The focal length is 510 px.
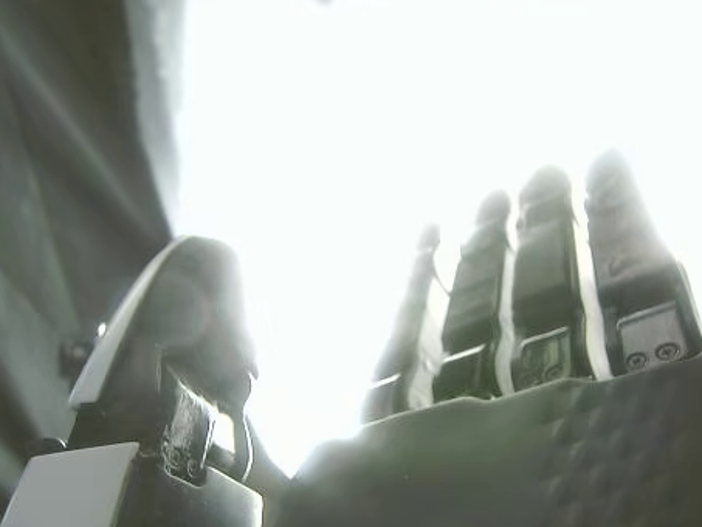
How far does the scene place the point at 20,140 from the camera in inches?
22.42

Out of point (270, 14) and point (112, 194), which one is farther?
point (112, 194)

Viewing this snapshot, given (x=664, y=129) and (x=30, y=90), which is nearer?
(x=664, y=129)

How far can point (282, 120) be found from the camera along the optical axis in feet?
1.544

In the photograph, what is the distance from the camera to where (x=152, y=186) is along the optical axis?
60.8 centimetres

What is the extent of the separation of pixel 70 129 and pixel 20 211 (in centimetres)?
11.0

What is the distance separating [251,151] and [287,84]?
0.081 m

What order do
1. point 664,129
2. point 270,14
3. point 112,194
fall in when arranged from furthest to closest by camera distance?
point 112,194, point 270,14, point 664,129

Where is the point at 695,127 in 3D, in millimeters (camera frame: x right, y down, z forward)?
(197, -79, 277)

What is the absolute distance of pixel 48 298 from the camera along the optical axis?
65.2 cm

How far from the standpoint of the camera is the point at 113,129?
573 mm

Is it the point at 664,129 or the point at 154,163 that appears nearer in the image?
the point at 664,129

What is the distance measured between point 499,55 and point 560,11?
0.146 ft

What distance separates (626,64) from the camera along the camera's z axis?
0.946 ft

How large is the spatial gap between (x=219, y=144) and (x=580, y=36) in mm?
345

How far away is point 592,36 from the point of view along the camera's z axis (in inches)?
11.63

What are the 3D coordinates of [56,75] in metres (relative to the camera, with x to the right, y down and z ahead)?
(-0.276, -0.177, 0.545)

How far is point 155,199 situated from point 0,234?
6.43 inches

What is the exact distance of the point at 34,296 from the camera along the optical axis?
2.124ft

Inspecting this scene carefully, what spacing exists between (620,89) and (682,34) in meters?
0.041

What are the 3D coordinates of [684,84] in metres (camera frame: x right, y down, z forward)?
(0.186, -0.101, 0.273)

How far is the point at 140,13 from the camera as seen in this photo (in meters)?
0.507

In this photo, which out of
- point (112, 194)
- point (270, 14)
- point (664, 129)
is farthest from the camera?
point (112, 194)
